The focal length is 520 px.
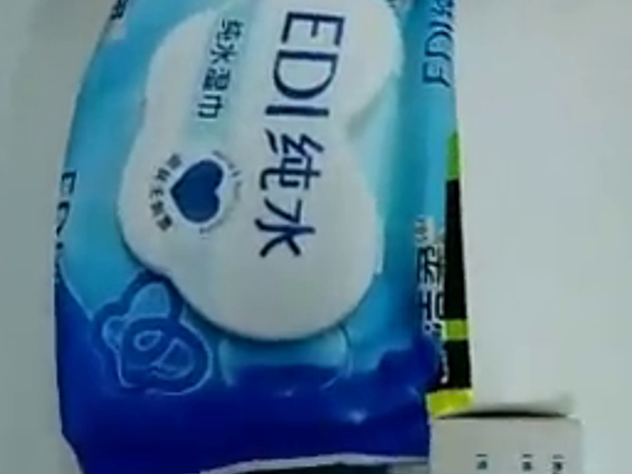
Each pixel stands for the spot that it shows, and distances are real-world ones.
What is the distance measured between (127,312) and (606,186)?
0.516 feet

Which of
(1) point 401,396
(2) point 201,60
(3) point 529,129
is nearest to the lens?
(1) point 401,396

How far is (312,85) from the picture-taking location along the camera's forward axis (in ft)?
0.46

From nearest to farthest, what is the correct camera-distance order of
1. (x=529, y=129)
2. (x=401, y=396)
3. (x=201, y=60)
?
(x=401, y=396), (x=201, y=60), (x=529, y=129)

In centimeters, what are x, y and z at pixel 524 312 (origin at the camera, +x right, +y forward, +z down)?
(6.6, 15.5, 2.3)

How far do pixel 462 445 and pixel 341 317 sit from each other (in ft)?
0.17

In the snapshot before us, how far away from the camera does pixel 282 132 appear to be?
138 millimetres

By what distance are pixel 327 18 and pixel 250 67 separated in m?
0.03

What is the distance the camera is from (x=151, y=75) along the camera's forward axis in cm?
14.4

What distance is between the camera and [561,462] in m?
0.08

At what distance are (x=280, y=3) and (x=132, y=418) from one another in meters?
0.12

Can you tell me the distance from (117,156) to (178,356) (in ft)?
0.19

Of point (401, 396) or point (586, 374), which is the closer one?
point (401, 396)

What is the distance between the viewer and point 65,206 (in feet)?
0.46

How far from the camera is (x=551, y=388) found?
0.15m

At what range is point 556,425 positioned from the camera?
3.17 inches

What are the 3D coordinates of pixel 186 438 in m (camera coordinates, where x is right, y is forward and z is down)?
(-0.034, 0.120, 0.046)

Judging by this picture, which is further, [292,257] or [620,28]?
[620,28]

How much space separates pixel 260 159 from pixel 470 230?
73 millimetres

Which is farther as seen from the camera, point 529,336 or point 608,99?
point 608,99

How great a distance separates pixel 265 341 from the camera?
0.13 metres

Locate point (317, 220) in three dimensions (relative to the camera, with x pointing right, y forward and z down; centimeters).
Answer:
(0.0, 13.3, -0.4)

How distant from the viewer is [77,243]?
135mm
